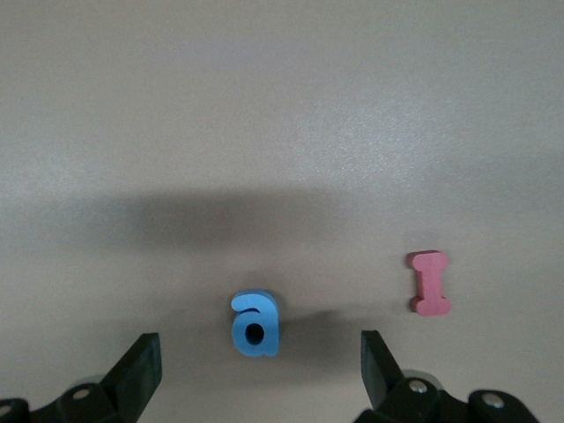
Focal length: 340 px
1. Can you measure the spot at pixel (x=74, y=15) to the red letter located at (x=428, y=282)?
223 mm.
2. The red letter located at (x=428, y=282) is how far from the camera?
170 mm.
3. the depth at the spot at pixel (x=74, y=15)?
169 mm.
4. More than 380 mm between the camera and the spot at pixel (x=160, y=15)?
No.
5. Find the depth of the spot at pixel (x=509, y=378).
181 mm.
